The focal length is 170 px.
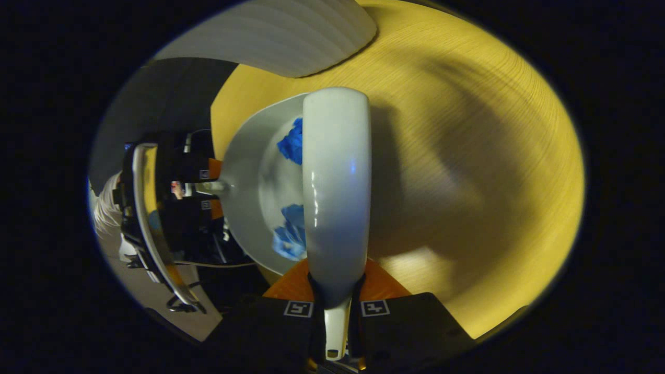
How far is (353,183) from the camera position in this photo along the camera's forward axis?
0.093 m

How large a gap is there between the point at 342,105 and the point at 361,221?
80 millimetres

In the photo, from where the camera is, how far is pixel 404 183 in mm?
173

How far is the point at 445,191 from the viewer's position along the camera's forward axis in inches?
5.82

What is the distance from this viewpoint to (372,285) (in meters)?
0.097

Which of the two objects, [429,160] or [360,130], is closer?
[360,130]

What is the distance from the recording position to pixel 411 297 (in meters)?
0.070

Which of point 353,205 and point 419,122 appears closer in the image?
point 353,205

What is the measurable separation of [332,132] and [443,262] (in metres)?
0.198

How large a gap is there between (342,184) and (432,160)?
121 mm

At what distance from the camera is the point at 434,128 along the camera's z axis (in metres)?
0.146

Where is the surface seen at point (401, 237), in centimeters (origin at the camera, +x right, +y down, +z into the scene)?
(8.2, 6.8, 17.8)

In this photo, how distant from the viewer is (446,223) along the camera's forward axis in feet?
0.486

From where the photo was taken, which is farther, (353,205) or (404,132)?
(404,132)

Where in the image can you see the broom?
(337,182)

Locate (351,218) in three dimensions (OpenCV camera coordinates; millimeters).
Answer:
(11, 21, 95)

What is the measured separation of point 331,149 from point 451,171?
0.135 metres

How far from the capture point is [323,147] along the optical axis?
0.092 metres
